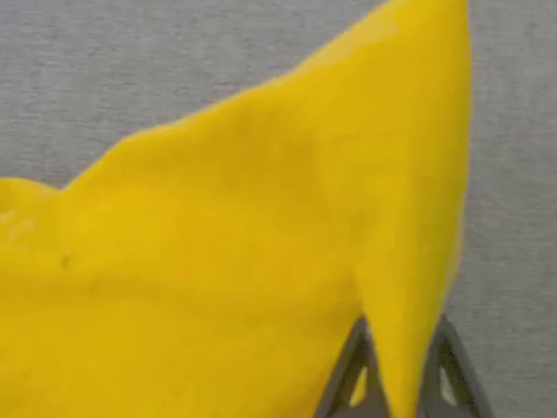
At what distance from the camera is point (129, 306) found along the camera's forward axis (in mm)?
162

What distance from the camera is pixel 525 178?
7.12 inches

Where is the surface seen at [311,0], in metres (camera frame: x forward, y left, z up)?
(0.225, -0.013, 0.077)

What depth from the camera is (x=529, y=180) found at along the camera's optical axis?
0.180 m

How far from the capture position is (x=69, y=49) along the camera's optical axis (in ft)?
0.743

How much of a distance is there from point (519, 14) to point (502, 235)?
9.3cm

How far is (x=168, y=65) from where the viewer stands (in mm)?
217

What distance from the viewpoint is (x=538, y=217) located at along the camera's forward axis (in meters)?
0.175

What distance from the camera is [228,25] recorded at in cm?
22.3

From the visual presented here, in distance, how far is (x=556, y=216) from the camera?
17.4cm

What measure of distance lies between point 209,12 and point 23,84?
6.8 centimetres

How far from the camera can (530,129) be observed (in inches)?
7.43

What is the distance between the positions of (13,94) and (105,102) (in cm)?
3.2

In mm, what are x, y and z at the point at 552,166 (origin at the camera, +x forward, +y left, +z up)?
(182, -90, 15)

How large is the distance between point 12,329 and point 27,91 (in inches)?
3.49

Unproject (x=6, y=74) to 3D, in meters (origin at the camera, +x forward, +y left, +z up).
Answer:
(0.225, 0.091, 0.045)
